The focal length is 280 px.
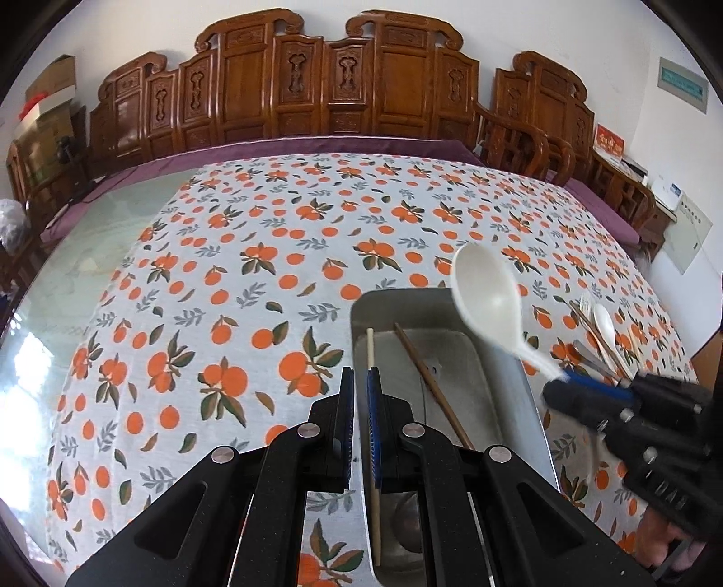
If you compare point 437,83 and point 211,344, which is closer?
point 211,344

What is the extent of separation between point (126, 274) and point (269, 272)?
8.99 inches

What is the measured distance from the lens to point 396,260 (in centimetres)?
32.0

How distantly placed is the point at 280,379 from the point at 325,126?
1166 millimetres

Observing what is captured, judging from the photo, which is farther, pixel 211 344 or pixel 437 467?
pixel 211 344

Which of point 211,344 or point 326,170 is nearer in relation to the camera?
point 211,344

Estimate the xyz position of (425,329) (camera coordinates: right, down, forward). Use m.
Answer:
(0.060, 0.021, 0.252)

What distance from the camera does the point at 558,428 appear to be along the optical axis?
0.19 metres

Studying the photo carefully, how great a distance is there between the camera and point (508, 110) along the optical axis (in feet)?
3.16

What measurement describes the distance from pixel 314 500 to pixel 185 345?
182mm

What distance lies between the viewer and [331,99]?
945mm

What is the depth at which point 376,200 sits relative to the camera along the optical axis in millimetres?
415

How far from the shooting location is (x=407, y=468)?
6.9 cm

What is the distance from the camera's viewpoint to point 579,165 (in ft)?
3.47

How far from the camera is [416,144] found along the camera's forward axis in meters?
0.98

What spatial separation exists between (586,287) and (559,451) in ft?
0.90

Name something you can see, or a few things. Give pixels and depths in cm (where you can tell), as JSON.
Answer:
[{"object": "dark chopstick", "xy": [424, 375], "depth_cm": 22.2}, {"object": "metal tray", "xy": [528, 397], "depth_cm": 16.1}, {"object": "ladle", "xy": [488, 298], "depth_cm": 14.9}, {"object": "pale chopstick", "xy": [370, 350]}]

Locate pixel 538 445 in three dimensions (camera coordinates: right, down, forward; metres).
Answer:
(0.119, 0.093, 0.142)
